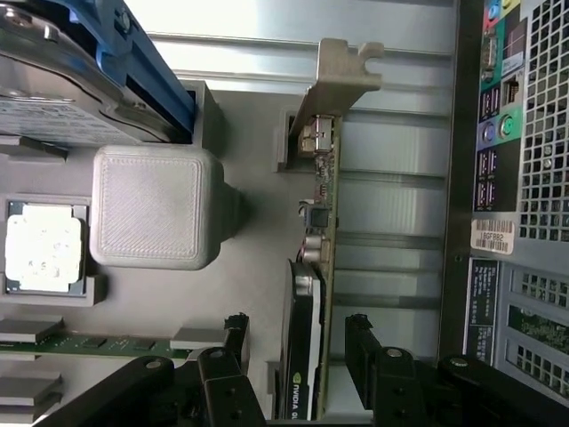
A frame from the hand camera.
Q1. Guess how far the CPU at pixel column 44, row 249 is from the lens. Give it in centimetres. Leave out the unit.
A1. 20.2

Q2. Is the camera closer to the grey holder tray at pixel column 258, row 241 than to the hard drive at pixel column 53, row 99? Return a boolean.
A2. False

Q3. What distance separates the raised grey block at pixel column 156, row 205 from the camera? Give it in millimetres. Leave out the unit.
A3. 78

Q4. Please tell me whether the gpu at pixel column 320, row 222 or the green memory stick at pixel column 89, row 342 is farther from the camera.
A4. green memory stick

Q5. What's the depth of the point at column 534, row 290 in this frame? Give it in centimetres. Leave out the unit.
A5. 18.5

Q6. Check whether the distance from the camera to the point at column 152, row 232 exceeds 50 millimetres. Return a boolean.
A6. True

